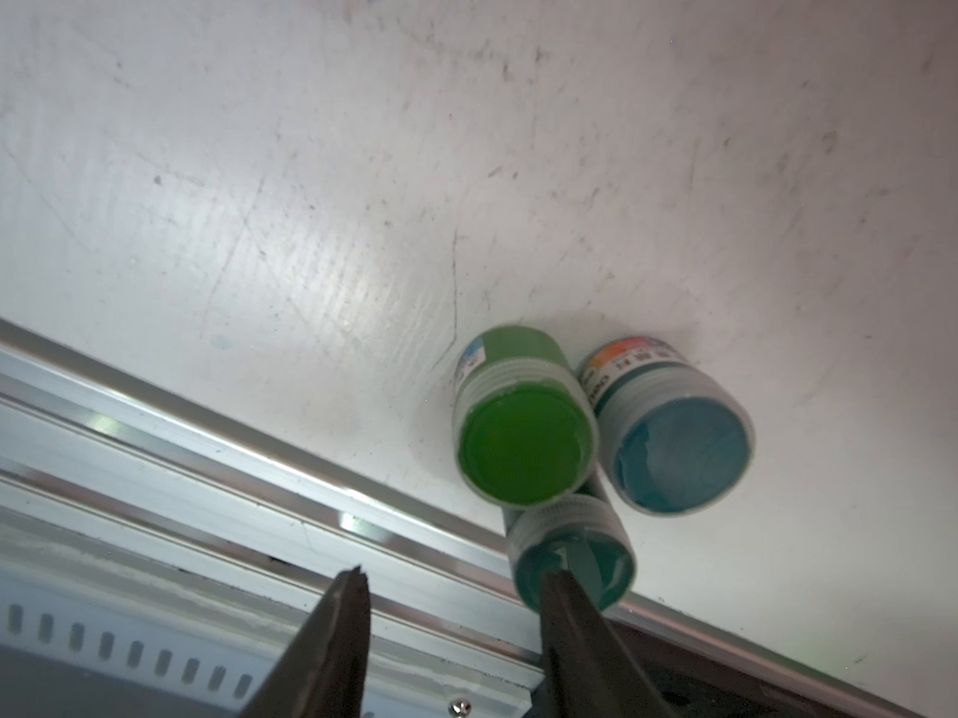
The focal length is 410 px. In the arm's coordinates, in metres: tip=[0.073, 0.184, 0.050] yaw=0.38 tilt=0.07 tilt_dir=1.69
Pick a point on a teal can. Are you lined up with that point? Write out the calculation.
Teal can: at (583, 545)
Where the gripper would land: (463, 469)
Gap right in the image ≈ 0.031 m
Gap up in the image ≈ 0.004 m
Image right, in the arm's axes = (cos(yaw), sin(yaw)) = (cos(0.38), sin(0.38)) = (0.929, 0.371)
Image up, in the arm's axes = (-sin(yaw), cos(yaw)) = (-0.371, 0.929)
Move = gap right * image right + gap up * image up = 0.031 * (0.929, 0.371) + 0.004 * (-0.371, 0.929) = (0.027, 0.015) m
Target = tip + move = (0.073, 0.184) + (0.027, 0.015) = (0.100, 0.199) m
Distance to move = sqrt(0.027^2 + 0.015^2) = 0.031 m
Lined up (within 0.02 m)? 0.031 >= 0.02, so no
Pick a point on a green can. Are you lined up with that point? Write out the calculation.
Green can: at (525, 444)
Where the gripper would land: (463, 469)
Gap right in the image ≈ 0.014 m
Gap up in the image ≈ 0.032 m
Image right, in the arm's axes = (cos(yaw), sin(yaw)) = (cos(0.38), sin(0.38)) = (0.929, 0.371)
Image up, in the arm's axes = (-sin(yaw), cos(yaw)) = (-0.371, 0.929)
Move = gap right * image right + gap up * image up = 0.014 * (0.929, 0.371) + 0.032 * (-0.371, 0.929) = (0.001, 0.035) m
Target = tip + move = (0.073, 0.184) + (0.001, 0.035) = (0.074, 0.219) m
Distance to move = sqrt(0.001^2 + 0.035^2) = 0.035 m
Lined up (within 0.02 m)? 0.035 >= 0.02, so no
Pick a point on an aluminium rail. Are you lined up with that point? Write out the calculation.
Aluminium rail: at (152, 442)
Where the gripper would land: (463, 469)
Gap right in the image ≈ -0.098 m
Gap up in the image ≈ 0.011 m
Image right, in the arm's axes = (cos(yaw), sin(yaw)) = (cos(0.38), sin(0.38)) = (0.929, 0.371)
Image up, in the arm's axes = (-sin(yaw), cos(yaw)) = (-0.371, 0.929)
Move = gap right * image right + gap up * image up = -0.098 * (0.929, 0.371) + 0.011 * (-0.371, 0.929) = (-0.095, -0.026) m
Target = tip + move = (0.073, 0.184) + (-0.095, -0.026) = (-0.022, 0.158) m
Distance to move = sqrt((-0.095)^2 + (-0.026)^2) = 0.098 m
Lined up (within 0.02 m)? 0.098 >= 0.02, so no
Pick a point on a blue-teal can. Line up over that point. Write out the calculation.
Blue-teal can: at (677, 448)
Where the gripper would land: (463, 469)
Gap right in the image ≈ 0.050 m
Gap up in the image ≈ 0.031 m
Image right, in the arm's axes = (cos(yaw), sin(yaw)) = (cos(0.38), sin(0.38)) = (0.929, 0.371)
Image up, in the arm's axes = (-sin(yaw), cos(yaw)) = (-0.371, 0.929)
Move = gap right * image right + gap up * image up = 0.050 * (0.929, 0.371) + 0.031 * (-0.371, 0.929) = (0.035, 0.047) m
Target = tip + move = (0.073, 0.184) + (0.035, 0.047) = (0.108, 0.231) m
Distance to move = sqrt(0.035^2 + 0.047^2) = 0.059 m
Already lined up (within 0.02 m)? 0.059 >= 0.02, so no
